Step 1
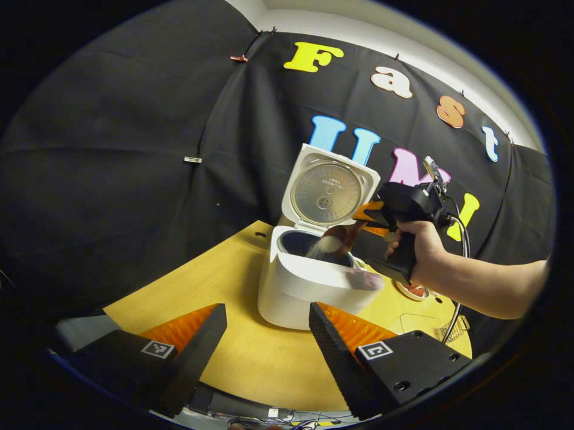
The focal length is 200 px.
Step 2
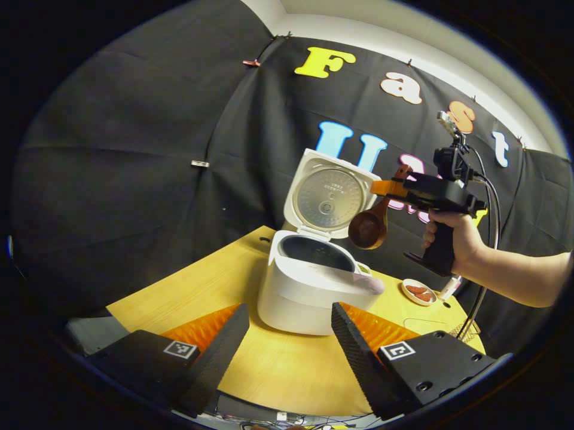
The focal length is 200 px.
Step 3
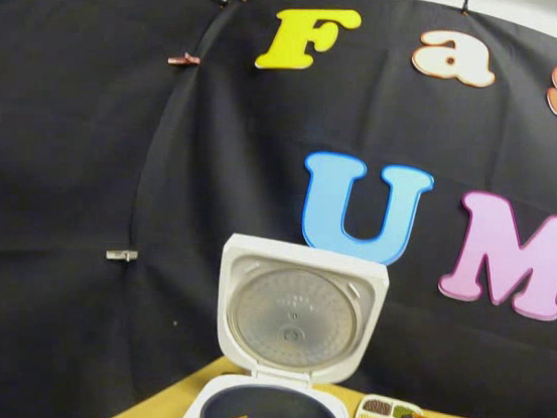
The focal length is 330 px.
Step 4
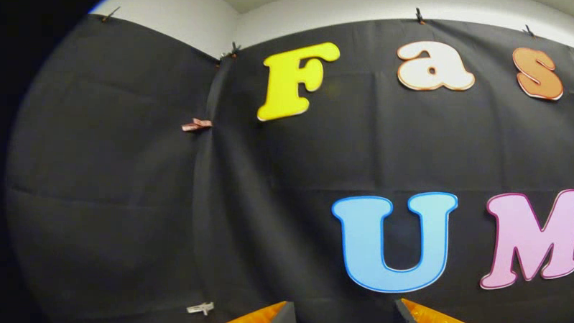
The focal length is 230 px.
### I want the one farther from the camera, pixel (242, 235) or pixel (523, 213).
pixel (242, 235)

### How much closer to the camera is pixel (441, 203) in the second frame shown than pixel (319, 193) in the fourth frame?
417 mm

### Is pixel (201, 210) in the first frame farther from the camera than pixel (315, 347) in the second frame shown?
yes

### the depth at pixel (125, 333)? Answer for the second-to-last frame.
914 mm

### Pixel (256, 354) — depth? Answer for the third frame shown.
470 mm

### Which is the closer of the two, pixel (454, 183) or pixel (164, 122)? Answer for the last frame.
pixel (454, 183)

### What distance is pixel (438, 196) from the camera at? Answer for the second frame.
199 mm

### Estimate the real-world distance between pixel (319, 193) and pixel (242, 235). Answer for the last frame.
303 mm

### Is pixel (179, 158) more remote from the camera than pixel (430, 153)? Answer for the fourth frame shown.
yes

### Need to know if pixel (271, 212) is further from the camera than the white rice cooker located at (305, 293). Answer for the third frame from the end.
yes

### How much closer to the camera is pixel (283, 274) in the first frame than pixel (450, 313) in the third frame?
368 mm

